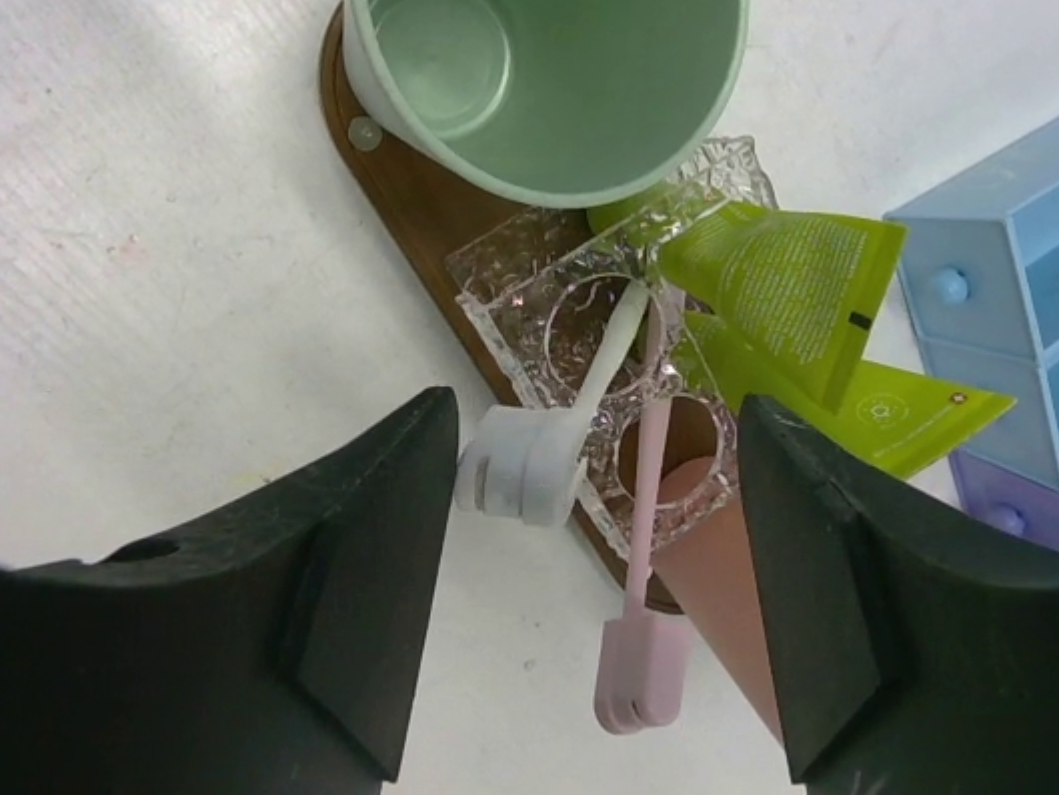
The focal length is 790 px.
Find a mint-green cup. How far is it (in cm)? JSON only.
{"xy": [545, 29], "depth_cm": 25.6}
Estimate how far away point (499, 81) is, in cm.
28.4
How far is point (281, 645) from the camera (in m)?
0.07
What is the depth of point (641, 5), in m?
0.20
